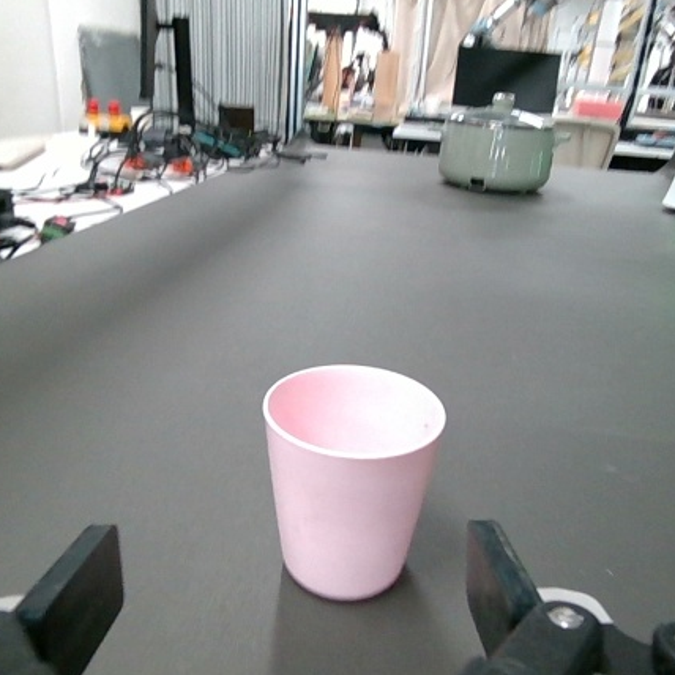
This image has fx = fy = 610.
approach-axis distance from fingertips to the pink cup @ (354, 431) (mm) = 122
the pink cup @ (354, 431) height off gripper centerline, wrist view (mm; count down as positive) = -7
hand lateral shift for the pink cup @ (354, 431) (mm; use signs: + is right) = +18
